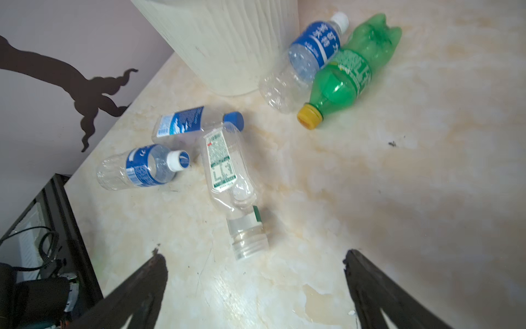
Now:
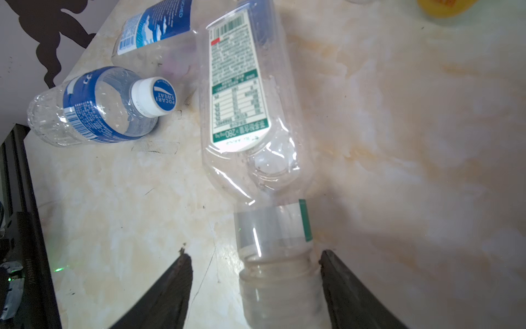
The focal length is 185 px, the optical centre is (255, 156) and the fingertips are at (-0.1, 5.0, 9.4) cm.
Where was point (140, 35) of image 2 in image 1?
[172, 128]
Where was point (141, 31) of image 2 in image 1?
[172, 126]
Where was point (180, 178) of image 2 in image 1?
[191, 206]
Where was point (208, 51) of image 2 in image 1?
[207, 148]
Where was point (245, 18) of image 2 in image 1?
[221, 134]
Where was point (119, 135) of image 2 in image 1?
[156, 182]
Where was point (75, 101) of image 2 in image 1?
[134, 164]
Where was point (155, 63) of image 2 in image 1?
[178, 141]
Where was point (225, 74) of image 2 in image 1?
[215, 158]
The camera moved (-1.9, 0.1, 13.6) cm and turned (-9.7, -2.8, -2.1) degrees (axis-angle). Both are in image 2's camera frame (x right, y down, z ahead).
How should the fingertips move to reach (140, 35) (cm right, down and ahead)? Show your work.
Same point in image 1: (172, 128)
Lens distortion: small, but non-square pixels can throw off triangulation
Depth by eye: about 15.9 cm
Right of the camera: about -9.9 cm
Down from the camera: about -9.7 cm
Offset = (right, down, depth) - fingertips = (-9.9, -9.7, 15.9) - (-0.1, 5.0, 9.4) = (-9.8, -14.7, 6.5) cm
Would the fingertips close on that exact spot? no
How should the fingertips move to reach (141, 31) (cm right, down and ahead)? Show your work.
Same point in image 1: (172, 126)
Lens distortion: small
With the camera's turn undone = (172, 126) rotated by (9.7, 2.8, 2.1) degrees = (181, 91)
Parallax in y = 91 - 31 = 60 px
Pixels from centre = 91 - 156 = -65 px
Depth = (focal length * move down - pixels from centre * move ahead) / parallax = (185 * 0.1 - (-65) * 13.6) / 60 = (18.5 - (-884)) / 60 = 902.5 / 60 = 15.0 cm
Right of the camera: about -9.3 cm
Down from the camera: about -9.5 cm
Offset = (right, down, depth) - fingertips = (-9.3, -9.5, 15.0) - (-0.1, 5.0, 9.4) = (-9.2, -14.5, 5.6) cm
Would the fingertips close on that exact spot? no
